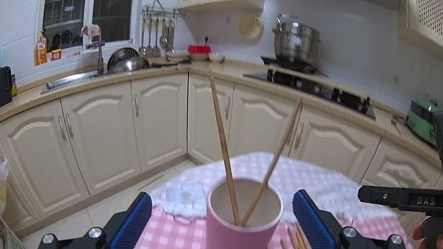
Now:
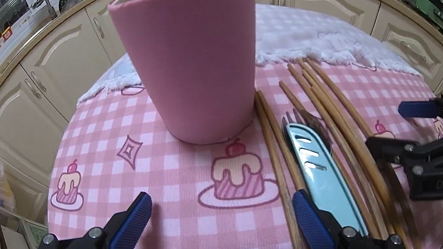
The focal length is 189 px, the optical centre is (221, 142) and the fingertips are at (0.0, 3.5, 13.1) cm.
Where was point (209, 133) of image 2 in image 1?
out of view
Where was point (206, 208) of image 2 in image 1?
out of view
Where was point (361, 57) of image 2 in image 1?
[342, 216]
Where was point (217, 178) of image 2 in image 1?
out of view
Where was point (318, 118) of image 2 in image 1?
out of view
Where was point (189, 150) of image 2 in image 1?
out of view
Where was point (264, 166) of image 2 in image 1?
out of view
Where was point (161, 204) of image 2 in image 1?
out of view
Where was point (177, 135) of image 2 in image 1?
out of view
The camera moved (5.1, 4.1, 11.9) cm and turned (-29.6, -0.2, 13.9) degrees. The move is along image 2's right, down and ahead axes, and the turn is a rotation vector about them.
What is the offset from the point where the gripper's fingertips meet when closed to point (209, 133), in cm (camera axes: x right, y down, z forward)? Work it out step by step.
In image 1: out of view, so can't triangulate
Depth ≈ 13.0 cm
Right of the camera = (x - centre x) * depth / focal length = (209 - 221) * 13.0 / 189 = -0.8 cm
Down from the camera = (y - centre y) * depth / focal length = (133 - 142) * 13.0 / 189 = -0.6 cm
Offset = (right, down, depth) - fingertips = (-0.8, -0.6, 13.0) - (0.0, 3.5, 13.1) = (-0.8, -4.1, -0.1) cm
Between the fingers? no
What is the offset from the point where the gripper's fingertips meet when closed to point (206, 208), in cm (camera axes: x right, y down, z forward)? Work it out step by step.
In image 1: out of view, so can't triangulate
Depth ≈ 11.7 cm
Right of the camera ≈ -1.0 cm
Down from the camera ≈ 4.3 cm
Offset = (right, down, depth) - fingertips = (-1.0, 4.3, 11.7) - (0.0, 3.5, 13.1) = (-1.0, 0.8, -1.4) cm
Between the fingers? yes
